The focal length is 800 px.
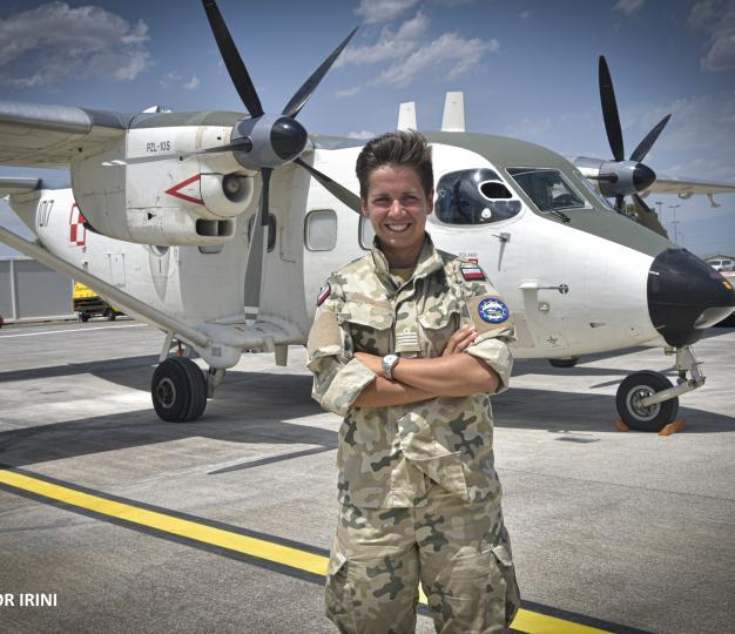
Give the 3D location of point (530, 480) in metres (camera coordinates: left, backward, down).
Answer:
(-1.32, -6.47, 1.32)

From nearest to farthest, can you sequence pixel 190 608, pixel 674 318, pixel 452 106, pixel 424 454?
pixel 424 454 < pixel 190 608 < pixel 674 318 < pixel 452 106

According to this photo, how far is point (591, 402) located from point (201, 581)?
7.21 m

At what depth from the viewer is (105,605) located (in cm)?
418

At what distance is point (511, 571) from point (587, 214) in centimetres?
660

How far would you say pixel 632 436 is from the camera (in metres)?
8.17

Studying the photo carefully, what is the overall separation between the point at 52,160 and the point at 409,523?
9.70 m

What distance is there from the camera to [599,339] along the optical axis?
26.9 ft

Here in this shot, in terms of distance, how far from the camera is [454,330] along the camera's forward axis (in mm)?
2641

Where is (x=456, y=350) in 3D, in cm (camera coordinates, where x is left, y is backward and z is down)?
(-28, -256, 11)

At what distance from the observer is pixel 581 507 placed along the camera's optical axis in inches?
223

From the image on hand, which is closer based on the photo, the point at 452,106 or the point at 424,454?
the point at 424,454

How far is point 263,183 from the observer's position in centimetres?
952

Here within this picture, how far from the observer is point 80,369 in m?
15.9

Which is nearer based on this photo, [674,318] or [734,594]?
[734,594]

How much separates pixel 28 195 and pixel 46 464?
27.3 feet

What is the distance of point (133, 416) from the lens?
10453 millimetres

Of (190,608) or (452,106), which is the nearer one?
(190,608)

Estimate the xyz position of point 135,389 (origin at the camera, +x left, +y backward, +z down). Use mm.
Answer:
(3806, -13125, 1185)

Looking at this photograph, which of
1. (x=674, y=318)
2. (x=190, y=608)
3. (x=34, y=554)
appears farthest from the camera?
(x=674, y=318)

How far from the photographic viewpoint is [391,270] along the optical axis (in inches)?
107

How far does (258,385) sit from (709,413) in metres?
7.00

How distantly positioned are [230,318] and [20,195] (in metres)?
6.29
